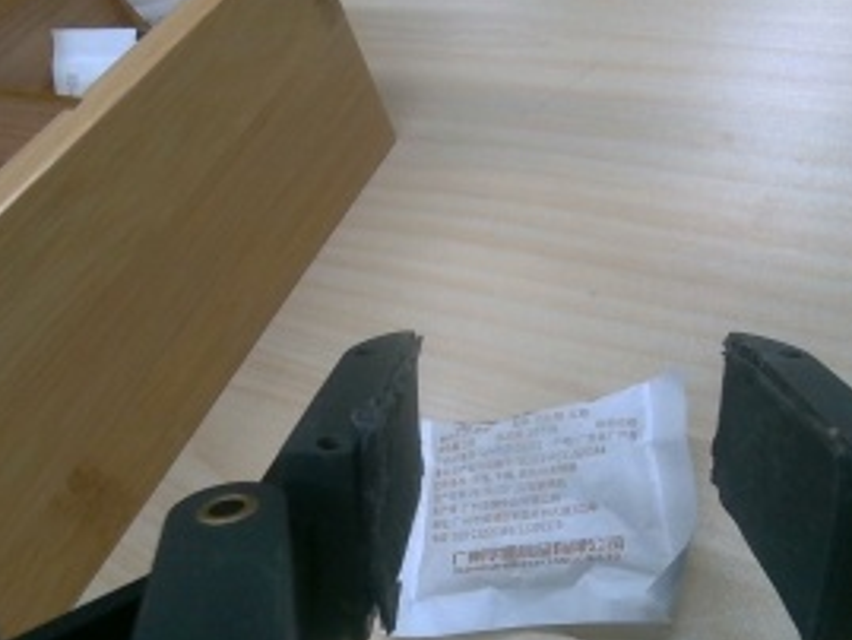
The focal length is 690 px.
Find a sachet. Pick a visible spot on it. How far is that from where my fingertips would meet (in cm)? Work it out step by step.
Where the fingertips would meet: pixel (560, 376), depth ≈ 11.2 cm
Sachet: pixel (549, 505), depth ≈ 13.9 cm
Forward = object depth − fingertip depth = 13.9 − 11.2 = 2.7 cm
Right of the fingertips ≈ 0.0 cm
Down from the fingertips ≈ 2.8 cm
Distance = √(forward² + right² + down²) = √(2.7² + 0.0² + 2.8²) = 3.9 cm
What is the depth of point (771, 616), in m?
0.130
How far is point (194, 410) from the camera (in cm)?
18.3
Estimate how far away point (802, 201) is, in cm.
18.7
